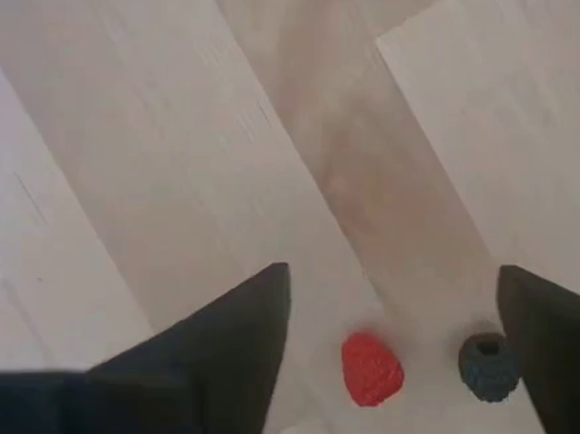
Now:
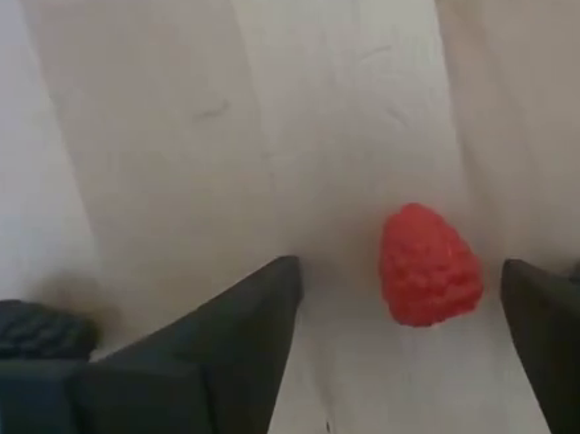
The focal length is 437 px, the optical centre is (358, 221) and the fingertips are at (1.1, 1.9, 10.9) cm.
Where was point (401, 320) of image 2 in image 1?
[360, 403]
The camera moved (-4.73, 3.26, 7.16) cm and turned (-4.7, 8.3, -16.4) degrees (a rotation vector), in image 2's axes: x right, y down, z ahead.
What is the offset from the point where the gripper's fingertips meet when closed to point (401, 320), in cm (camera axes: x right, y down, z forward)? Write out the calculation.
In image 1: (360, 403)
Lens distortion: small
Corrected for the turn = (360, 403) rotated by (4.7, -8.3, 16.4) degrees = (252, 350)
Disparity in x = 252 - 401 = -149 px
Pixels from centre = 252 - 358 = -106 px
Depth = (focal length * move right - pixels from centre * move ahead) / disparity = (437 * (-4.73) - (-106) * 7.16) / (-149) = (-2067.01 - (-758.96)) / (-149) = -1308.05 / (-149) = 8.8 cm
Right of the camera = (x - centre x) * depth / focal length = (401 - 358) * 8.8 / 437 = 0.9 cm
Down from the camera = (y - centre y) * depth / focal length = (320 - 221) * 8.8 / 437 = 2.0 cm
Offset = (right, down, depth) - fingertips = (0.9, 2.0, 8.8) - (1.1, 1.9, 10.9) = (-0.2, 0.1, -2.1) cm
If I closed now, would that point be between the fingertips? yes
